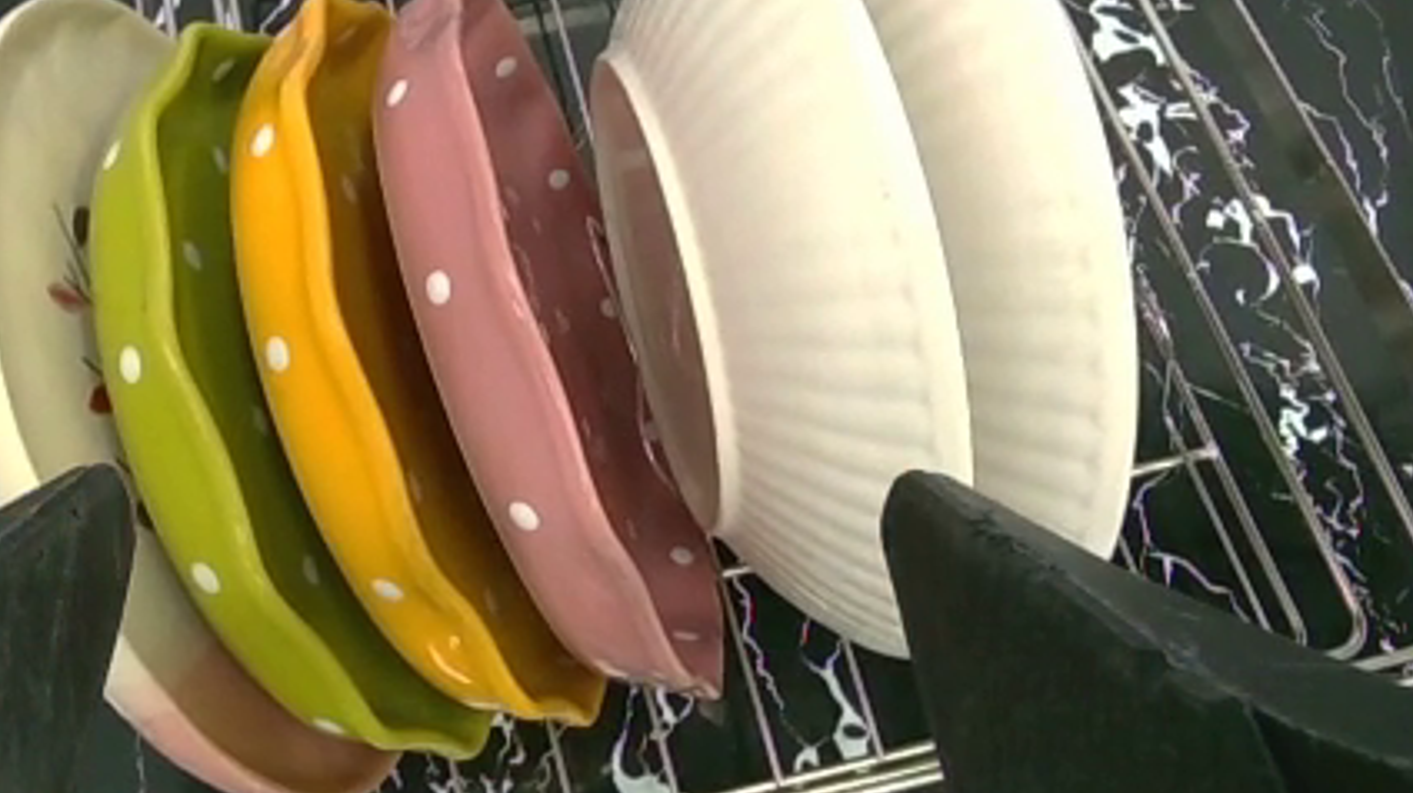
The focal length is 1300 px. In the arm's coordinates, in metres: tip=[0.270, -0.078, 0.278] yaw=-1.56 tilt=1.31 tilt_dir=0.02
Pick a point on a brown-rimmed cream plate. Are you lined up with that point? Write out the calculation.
Brown-rimmed cream plate: at (14, 231)
Where the gripper would land if lowered vertically: (566, 791)
Offset right in the image: about -0.101 m
Offset up in the image: about 0.078 m
Image right, in the arm's axes = (cos(yaw), sin(yaw)) = (cos(-1.56), sin(-1.56)) = (0.011, -1.000)
Image up, in the arm's axes = (-sin(yaw), cos(yaw)) = (1.000, 0.011)
Move = offset right * image right + offset up * image up = -0.101 * (0.011, -1.000) + 0.078 * (1.000, 0.011) = (0.077, 0.102) m
Target = tip + move = (0.270, -0.078) + (0.077, 0.102) = (0.347, 0.024) m
Distance to move = sqrt(0.077^2 + 0.102^2) = 0.128 m
Lined up (within 0.02 m)? 0.128 >= 0.02, so no
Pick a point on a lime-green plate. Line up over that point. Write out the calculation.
Lime-green plate: at (181, 414)
Where the gripper would land if lowered vertically: (566, 791)
Offset right in the image: about -0.069 m
Offset up in the image: about 0.046 m
Image right, in the arm's axes = (cos(yaw), sin(yaw)) = (cos(-1.56), sin(-1.56)) = (0.011, -1.000)
Image up, in the arm's axes = (-sin(yaw), cos(yaw)) = (1.000, 0.011)
Move = offset right * image right + offset up * image up = -0.069 * (0.011, -1.000) + 0.046 * (1.000, 0.011) = (0.045, 0.070) m
Target = tip + move = (0.270, -0.078) + (0.045, 0.070) = (0.315, -0.008) m
Distance to move = sqrt(0.045^2 + 0.070^2) = 0.083 m
Already lined up (within 0.02 m)? 0.083 >= 0.02, so no
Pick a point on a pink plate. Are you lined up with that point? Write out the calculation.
Pink plate: at (531, 364)
Where the gripper would land if lowered vertically: (566, 791)
Offset right in the image: about -0.002 m
Offset up in the image: about 0.056 m
Image right, in the arm's axes = (cos(yaw), sin(yaw)) = (cos(-1.56), sin(-1.56)) = (0.011, -1.000)
Image up, in the arm's axes = (-sin(yaw), cos(yaw)) = (1.000, 0.011)
Move = offset right * image right + offset up * image up = -0.002 * (0.011, -1.000) + 0.056 * (1.000, 0.011) = (0.056, 0.003) m
Target = tip + move = (0.270, -0.078) + (0.056, 0.003) = (0.326, -0.075) m
Distance to move = sqrt(0.056^2 + 0.003^2) = 0.056 m
Lined up (within 0.02 m)? 0.056 >= 0.02, so no
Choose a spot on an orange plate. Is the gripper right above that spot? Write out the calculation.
Orange plate: at (331, 364)
Where the gripper would land if lowered vertically: (566, 791)
Offset right in the image: about -0.040 m
Offset up in the image: about 0.055 m
Image right, in the arm's axes = (cos(yaw), sin(yaw)) = (cos(-1.56), sin(-1.56)) = (0.011, -1.000)
Image up, in the arm's axes = (-sin(yaw), cos(yaw)) = (1.000, 0.011)
Move = offset right * image right + offset up * image up = -0.040 * (0.011, -1.000) + 0.055 * (1.000, 0.011) = (0.055, 0.041) m
Target = tip + move = (0.270, -0.078) + (0.055, 0.041) = (0.325, -0.037) m
Distance to move = sqrt(0.055^2 + 0.041^2) = 0.069 m
Lined up (within 0.02 m)? 0.069 >= 0.02, so no
